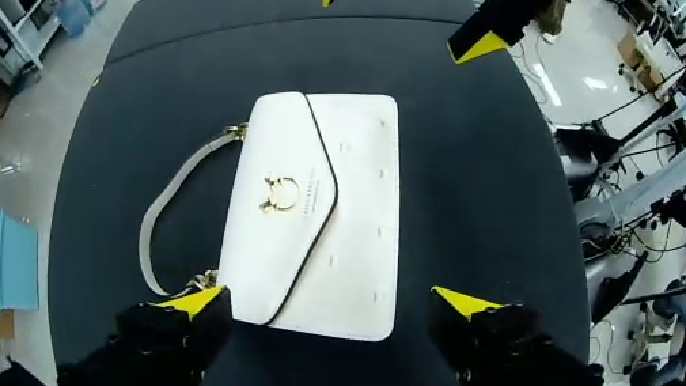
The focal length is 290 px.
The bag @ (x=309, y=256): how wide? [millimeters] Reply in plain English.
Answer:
The bag @ (x=309, y=256) has a width of 131 millimeters.
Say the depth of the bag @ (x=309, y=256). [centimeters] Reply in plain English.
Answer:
Measured from the camera, the bag @ (x=309, y=256) is 20.1 centimeters away.
